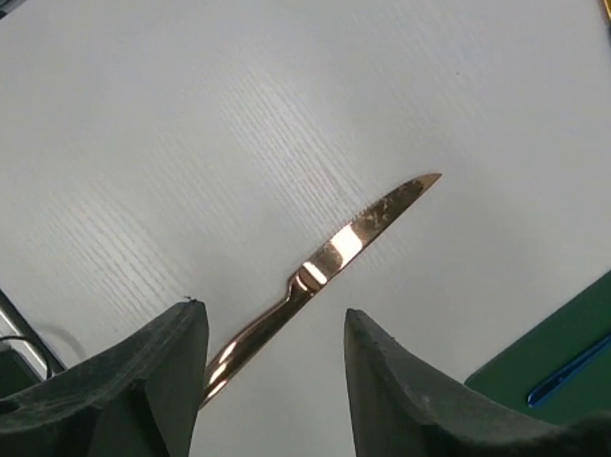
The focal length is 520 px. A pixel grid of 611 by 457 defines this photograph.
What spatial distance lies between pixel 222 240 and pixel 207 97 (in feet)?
0.287

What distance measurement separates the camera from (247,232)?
32.6 cm

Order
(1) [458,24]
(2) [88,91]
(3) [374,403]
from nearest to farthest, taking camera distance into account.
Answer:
(3) [374,403]
(2) [88,91]
(1) [458,24]

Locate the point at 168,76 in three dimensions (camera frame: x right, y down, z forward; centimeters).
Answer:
(-8.3, -9.2, 31.9)

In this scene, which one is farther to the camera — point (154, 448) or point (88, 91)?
point (88, 91)

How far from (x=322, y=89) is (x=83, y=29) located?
14.7 centimetres

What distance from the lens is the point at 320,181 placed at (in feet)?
1.083

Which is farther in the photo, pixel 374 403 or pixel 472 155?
pixel 472 155

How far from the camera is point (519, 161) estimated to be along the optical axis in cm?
34.4

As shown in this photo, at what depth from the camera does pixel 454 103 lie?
338mm

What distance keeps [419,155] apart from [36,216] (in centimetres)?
24.0

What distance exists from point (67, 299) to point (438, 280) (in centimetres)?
23.5

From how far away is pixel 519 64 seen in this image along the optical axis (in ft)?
1.122

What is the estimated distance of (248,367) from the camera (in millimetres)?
329

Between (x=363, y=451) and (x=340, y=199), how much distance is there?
234mm

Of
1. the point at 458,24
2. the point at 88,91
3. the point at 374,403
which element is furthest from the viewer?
the point at 458,24

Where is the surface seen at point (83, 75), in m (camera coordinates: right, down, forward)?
(-0.133, -0.092, 0.313)

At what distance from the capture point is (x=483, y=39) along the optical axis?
0.339m

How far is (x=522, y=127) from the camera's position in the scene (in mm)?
343

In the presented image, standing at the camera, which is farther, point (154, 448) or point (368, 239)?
point (368, 239)

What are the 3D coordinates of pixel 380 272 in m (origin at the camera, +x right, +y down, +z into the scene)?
(0.048, 0.029, 0.336)

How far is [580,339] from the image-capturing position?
1.154ft

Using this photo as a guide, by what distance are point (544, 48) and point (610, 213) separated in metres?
0.117
